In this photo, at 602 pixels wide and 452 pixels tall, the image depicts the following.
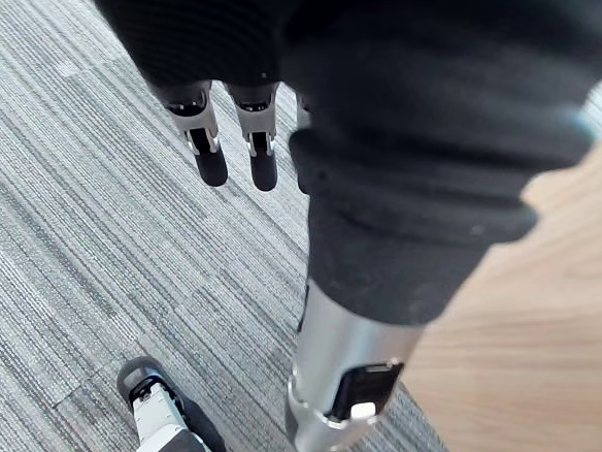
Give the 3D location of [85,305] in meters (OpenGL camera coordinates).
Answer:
(-0.313, -0.116, -0.452)

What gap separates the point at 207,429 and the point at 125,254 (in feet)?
0.95

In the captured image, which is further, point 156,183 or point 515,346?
point 156,183

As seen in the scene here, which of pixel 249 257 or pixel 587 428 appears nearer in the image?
pixel 587 428

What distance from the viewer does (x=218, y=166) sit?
170 millimetres

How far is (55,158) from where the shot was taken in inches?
21.06

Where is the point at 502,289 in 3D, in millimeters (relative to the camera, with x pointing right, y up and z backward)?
(177, -56, -275)

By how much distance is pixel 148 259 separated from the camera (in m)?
0.50

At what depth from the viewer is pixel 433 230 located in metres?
0.04

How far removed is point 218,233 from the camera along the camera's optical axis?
21.81 inches

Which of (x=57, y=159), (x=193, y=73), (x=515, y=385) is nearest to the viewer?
(x=193, y=73)

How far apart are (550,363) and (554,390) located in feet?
0.10

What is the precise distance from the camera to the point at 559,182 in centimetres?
21.1

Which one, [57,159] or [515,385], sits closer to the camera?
[515,385]

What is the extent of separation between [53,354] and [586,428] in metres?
0.61

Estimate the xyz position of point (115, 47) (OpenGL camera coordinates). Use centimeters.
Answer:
(-38.3, 36.7, -67.4)

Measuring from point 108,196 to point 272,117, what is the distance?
49.1 cm

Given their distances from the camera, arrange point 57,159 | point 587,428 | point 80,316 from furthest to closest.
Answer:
point 57,159
point 80,316
point 587,428

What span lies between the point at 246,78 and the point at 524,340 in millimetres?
325

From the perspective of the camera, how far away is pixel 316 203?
0.05 meters

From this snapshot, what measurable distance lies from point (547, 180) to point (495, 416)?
282mm

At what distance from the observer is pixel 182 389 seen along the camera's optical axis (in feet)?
1.44

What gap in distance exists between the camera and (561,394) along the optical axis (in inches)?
10.64
